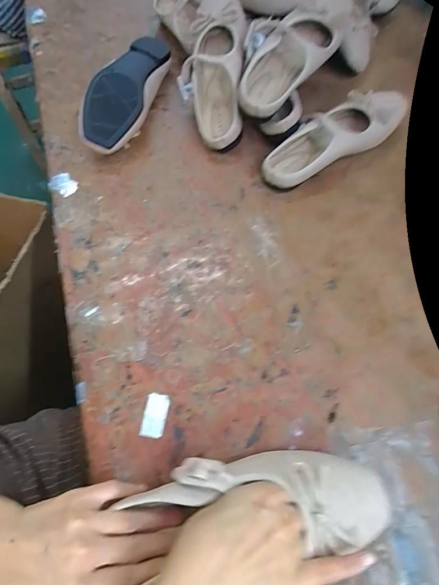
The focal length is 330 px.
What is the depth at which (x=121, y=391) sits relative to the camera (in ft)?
1.12

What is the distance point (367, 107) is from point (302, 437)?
1.465ft

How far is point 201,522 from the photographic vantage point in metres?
0.24

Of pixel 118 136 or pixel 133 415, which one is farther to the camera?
pixel 118 136

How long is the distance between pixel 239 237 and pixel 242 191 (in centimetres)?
7.6

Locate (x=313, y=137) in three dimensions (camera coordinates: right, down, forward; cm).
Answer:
(13.8, -22.8, 48.5)

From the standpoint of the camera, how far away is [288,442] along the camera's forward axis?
326 millimetres

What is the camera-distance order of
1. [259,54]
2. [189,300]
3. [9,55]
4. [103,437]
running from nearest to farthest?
[103,437], [189,300], [259,54], [9,55]

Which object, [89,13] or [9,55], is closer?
[89,13]

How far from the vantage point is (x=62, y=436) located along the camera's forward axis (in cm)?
46.7

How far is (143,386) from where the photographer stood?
0.35 meters

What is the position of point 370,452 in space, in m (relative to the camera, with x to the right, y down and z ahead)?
(0.149, 0.157, 0.325)

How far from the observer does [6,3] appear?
84.3cm

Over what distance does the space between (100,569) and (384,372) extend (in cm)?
31.4

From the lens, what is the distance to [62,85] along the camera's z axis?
1.818ft

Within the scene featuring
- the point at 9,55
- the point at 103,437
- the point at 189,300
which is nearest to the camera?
the point at 103,437

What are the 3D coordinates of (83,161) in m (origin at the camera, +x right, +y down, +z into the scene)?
(-0.198, -0.191, 0.481)

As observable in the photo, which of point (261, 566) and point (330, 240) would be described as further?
point (330, 240)

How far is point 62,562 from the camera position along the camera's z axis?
23.3 centimetres

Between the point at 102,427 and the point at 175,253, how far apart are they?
21.5cm

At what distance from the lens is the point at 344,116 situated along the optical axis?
49.0 centimetres

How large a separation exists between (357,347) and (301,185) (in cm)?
23.3

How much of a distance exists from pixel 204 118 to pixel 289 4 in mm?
209
